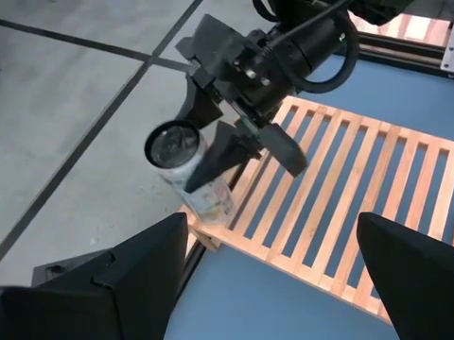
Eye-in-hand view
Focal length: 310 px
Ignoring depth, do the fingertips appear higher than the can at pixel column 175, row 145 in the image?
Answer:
No.
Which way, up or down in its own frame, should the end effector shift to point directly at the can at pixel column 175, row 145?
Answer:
Down.
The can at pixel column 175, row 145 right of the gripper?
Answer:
No
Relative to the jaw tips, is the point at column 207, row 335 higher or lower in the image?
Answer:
Lower.
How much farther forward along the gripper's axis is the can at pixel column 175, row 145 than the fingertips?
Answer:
197 millimeters.
